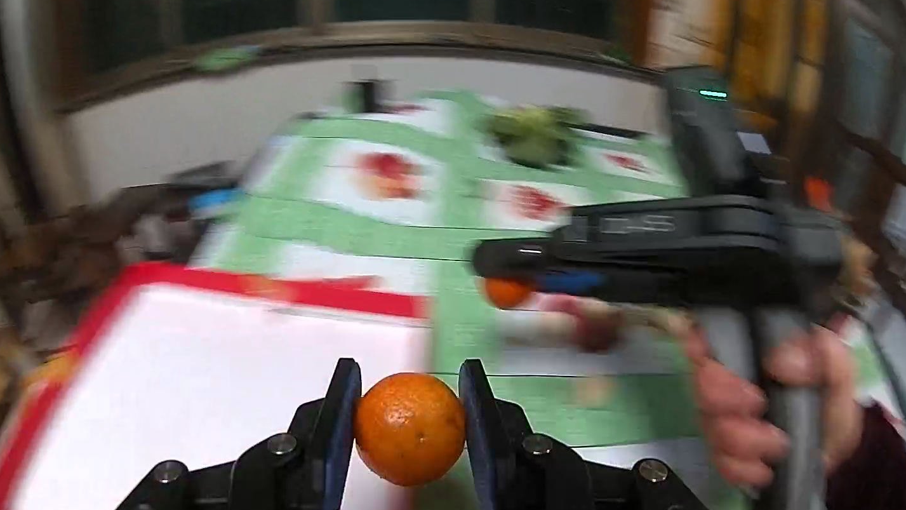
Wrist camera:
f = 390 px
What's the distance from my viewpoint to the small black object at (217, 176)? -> ~1196 mm
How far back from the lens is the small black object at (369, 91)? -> ~594 mm
